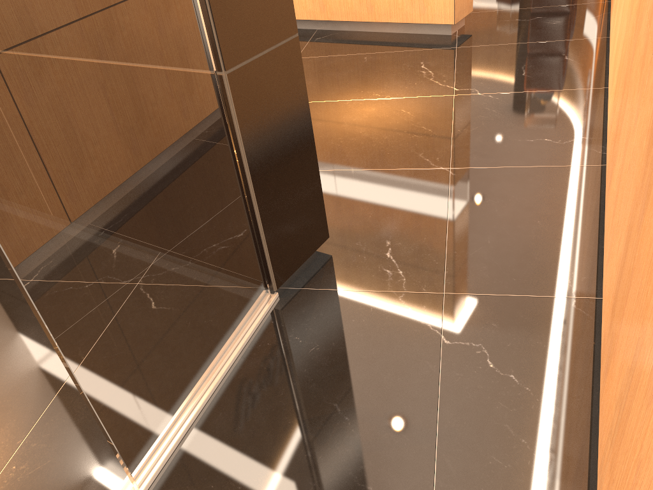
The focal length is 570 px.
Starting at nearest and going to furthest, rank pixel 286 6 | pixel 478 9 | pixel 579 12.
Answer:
pixel 286 6 → pixel 579 12 → pixel 478 9

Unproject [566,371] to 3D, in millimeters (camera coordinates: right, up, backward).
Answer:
(769, -404, -1812)

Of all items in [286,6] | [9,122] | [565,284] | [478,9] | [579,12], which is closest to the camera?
[9,122]

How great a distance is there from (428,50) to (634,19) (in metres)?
2.60

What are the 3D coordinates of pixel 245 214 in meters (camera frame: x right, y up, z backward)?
(-0.29, 0.11, -2.01)

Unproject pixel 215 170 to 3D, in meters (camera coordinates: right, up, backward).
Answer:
(-0.35, 0.24, -1.80)

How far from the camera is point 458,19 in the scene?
4.72m

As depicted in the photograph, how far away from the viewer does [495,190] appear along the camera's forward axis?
2.73 meters

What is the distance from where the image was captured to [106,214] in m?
1.39

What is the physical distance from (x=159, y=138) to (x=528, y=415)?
4.39 ft

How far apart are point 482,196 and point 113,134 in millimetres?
1836

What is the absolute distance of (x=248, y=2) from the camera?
175 centimetres

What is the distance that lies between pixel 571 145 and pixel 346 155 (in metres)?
1.21

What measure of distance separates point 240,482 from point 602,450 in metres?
0.98

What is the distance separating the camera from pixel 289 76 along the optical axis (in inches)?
78.8

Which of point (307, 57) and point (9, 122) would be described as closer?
point (9, 122)

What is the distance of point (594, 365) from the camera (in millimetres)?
1816

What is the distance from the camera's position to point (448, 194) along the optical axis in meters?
2.76

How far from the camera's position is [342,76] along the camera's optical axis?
432 cm

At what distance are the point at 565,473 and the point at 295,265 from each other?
4.02 feet

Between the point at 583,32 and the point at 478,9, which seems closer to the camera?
the point at 583,32

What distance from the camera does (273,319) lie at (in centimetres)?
219

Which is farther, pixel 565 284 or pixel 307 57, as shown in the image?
pixel 307 57
